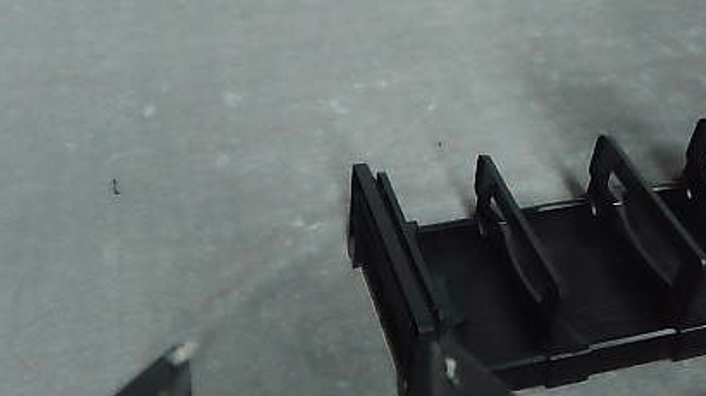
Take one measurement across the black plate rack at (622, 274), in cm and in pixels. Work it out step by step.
True span ≈ 12.9 cm
Opposite edges: (594, 147), (624, 366)
Span in pixels = √((624 − 594)² + (366 − 147)²) = 221 px
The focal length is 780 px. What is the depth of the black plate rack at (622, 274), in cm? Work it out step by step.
Distance = focal length × true span ÷ span in pixels = 780 × 12.9 ÷ 221 = 45.5 cm
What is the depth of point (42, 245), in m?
0.510
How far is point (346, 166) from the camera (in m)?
0.563
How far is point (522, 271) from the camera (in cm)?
46.6
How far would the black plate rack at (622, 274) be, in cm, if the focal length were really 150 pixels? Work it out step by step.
Distance = focal length × true span ÷ span in pixels = 150 × 12.9 ÷ 221 = 8.8 cm
